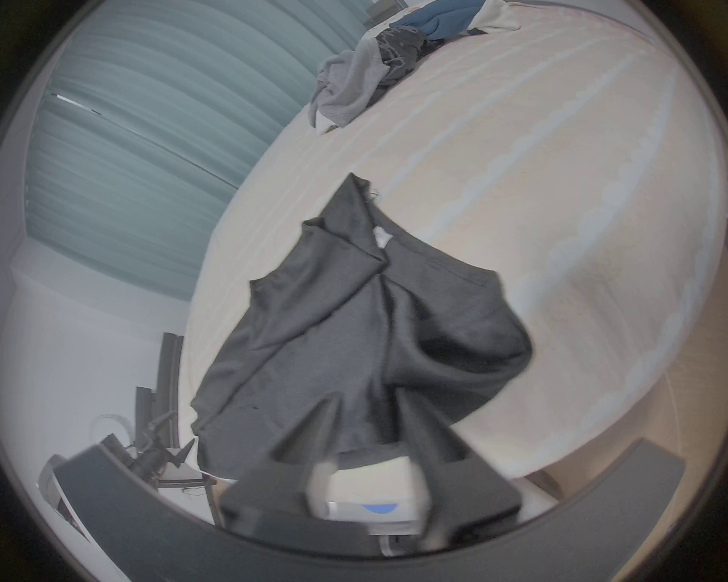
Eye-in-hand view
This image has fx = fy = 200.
In this image, the depth of the surface at (x=338, y=313) is roughly 6.1 inches.
The photo places the surface at (x=494, y=204) at a depth of 4.3 inches.
The distance separating the surface at (x=338, y=313) and the surface at (x=447, y=309) is roughly 3.3 inches.
Seen from the camera, of the surface at (x=225, y=390) and the surface at (x=447, y=309) the further one is the surface at (x=225, y=390).
The surface at (x=230, y=211) sits 35.5 inches from the camera.
Between the surface at (x=314, y=290) and the surface at (x=461, y=287), the object deeper in the scene is the surface at (x=314, y=290).
The surface at (x=494, y=204) and the surface at (x=461, y=287) are 2.5 inches apart.
Measured in 3D, the distance from the surface at (x=230, y=211) to the surface at (x=314, y=290) is 43.0 inches.
